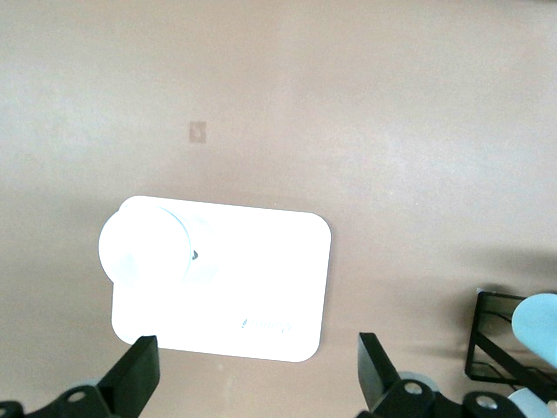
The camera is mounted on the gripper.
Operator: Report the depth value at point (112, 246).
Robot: approximately 446 mm
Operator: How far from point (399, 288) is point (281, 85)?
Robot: approximately 336 mm
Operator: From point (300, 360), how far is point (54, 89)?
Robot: approximately 529 mm
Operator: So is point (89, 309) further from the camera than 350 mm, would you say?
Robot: yep
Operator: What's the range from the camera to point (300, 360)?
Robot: approximately 497 mm
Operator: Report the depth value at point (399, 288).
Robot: approximately 491 mm
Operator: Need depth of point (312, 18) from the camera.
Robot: approximately 459 mm
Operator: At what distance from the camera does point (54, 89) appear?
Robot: approximately 475 mm
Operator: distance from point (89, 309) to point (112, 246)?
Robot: approximately 134 mm
